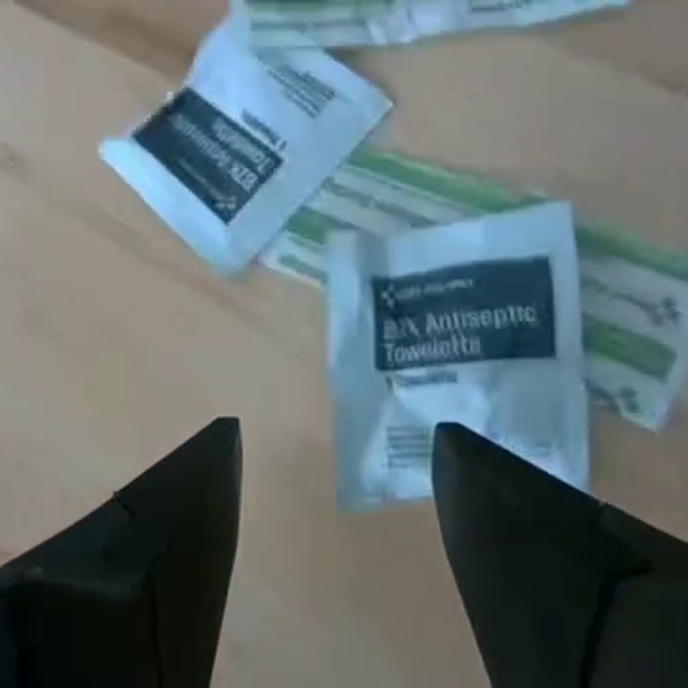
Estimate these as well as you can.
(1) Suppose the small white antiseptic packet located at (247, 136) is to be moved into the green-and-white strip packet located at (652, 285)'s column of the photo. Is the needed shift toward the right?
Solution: yes
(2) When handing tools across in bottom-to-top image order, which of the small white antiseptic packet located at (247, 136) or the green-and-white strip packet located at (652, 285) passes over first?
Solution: the green-and-white strip packet
